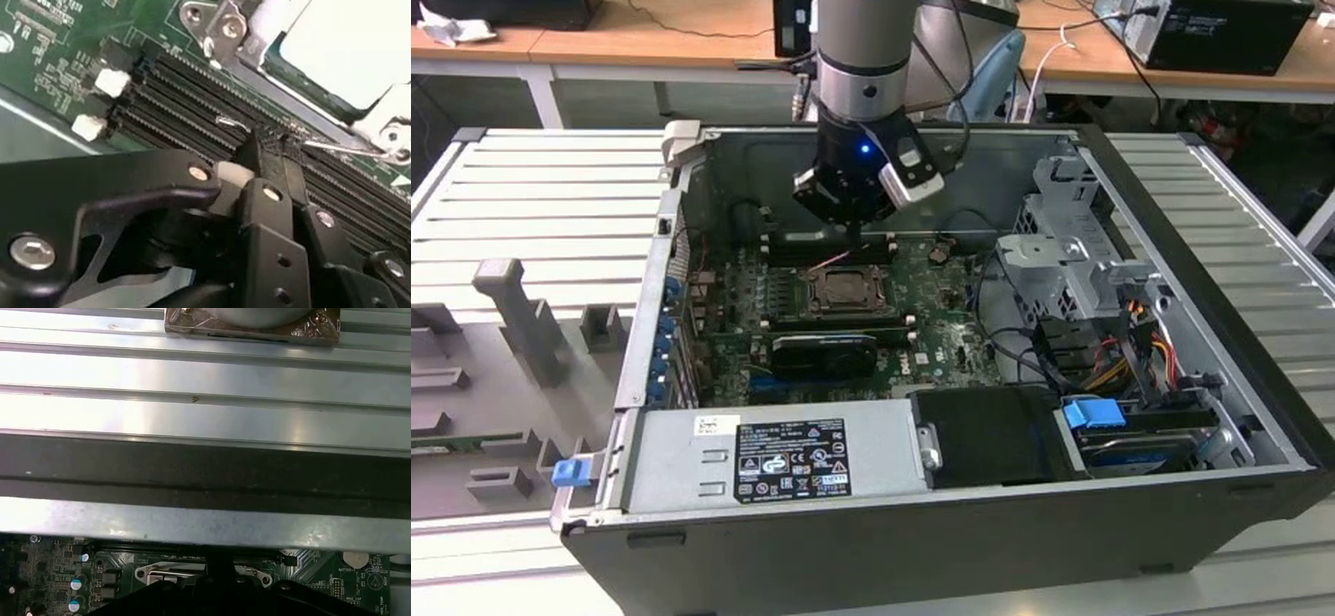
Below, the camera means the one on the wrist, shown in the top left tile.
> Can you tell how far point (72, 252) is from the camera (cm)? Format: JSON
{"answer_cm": 7.4}
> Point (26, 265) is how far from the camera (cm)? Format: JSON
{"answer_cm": 6.8}
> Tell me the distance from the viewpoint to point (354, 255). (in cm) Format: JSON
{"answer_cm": 11.1}
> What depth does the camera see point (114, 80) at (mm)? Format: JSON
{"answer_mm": 165}
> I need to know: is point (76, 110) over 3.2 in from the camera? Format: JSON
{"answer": true}
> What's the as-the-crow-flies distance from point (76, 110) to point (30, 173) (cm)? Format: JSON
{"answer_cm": 11.0}
